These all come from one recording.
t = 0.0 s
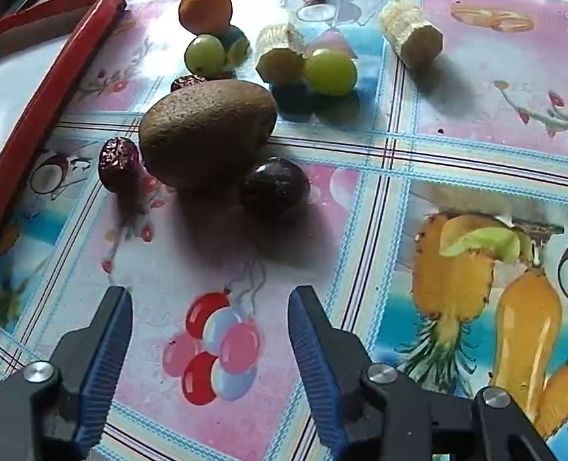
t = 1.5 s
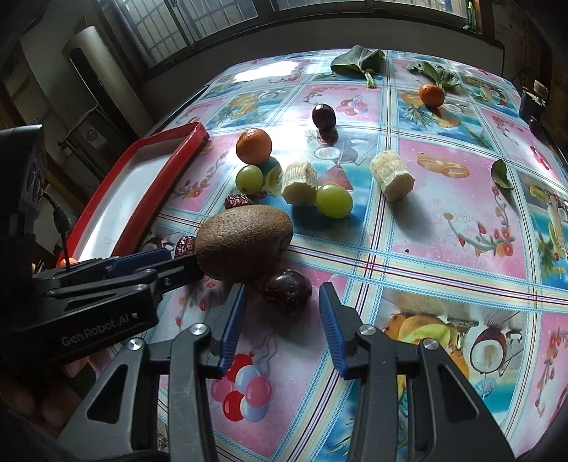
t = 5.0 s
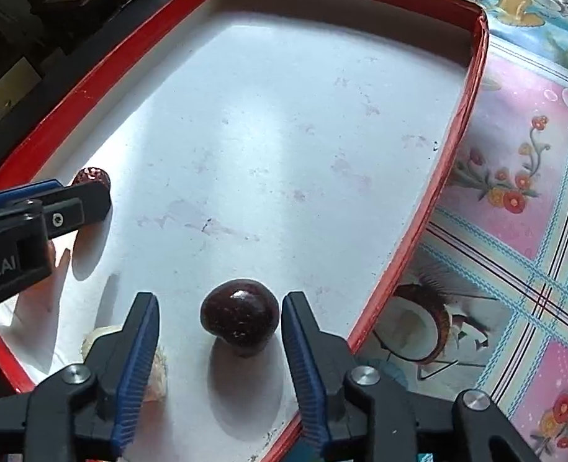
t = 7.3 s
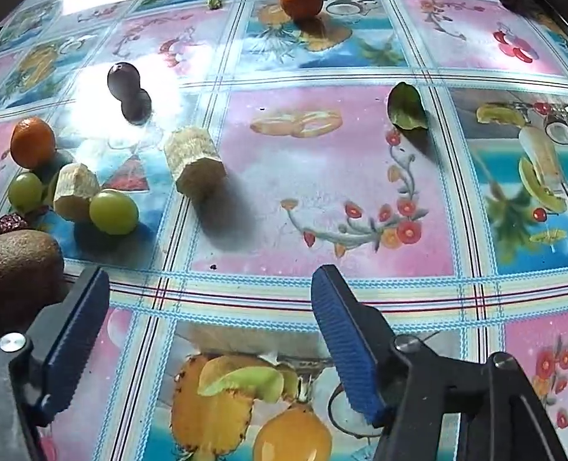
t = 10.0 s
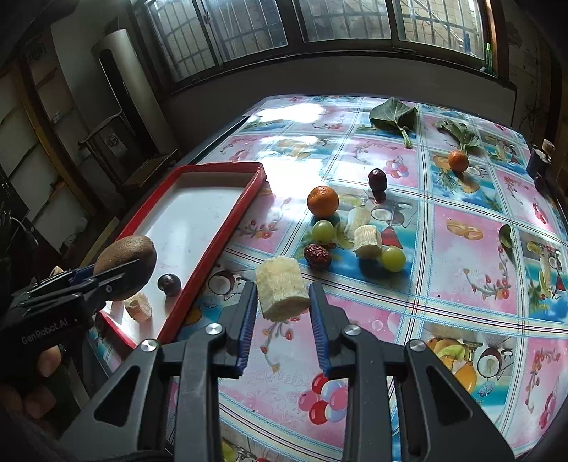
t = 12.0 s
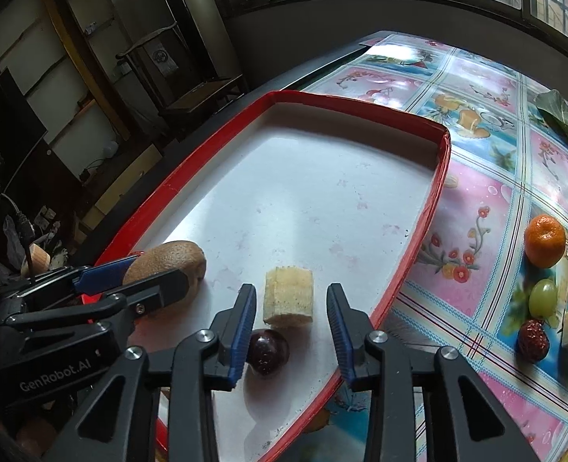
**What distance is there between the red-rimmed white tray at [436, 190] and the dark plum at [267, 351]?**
13.4 cm

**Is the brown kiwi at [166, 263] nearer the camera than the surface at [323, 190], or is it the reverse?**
the brown kiwi at [166, 263]

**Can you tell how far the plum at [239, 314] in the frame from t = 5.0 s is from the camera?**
12.6 cm

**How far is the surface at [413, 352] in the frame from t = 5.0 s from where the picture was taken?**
13.5 cm

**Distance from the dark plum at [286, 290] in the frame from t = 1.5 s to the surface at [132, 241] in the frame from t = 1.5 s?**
16.9 cm

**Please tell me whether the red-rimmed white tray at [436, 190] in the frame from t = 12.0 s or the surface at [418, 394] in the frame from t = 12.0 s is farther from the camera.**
the red-rimmed white tray at [436, 190] in the frame from t = 12.0 s

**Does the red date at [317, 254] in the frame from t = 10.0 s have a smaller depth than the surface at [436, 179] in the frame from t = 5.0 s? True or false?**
false

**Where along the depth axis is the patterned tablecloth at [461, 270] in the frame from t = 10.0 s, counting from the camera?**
16.4 cm

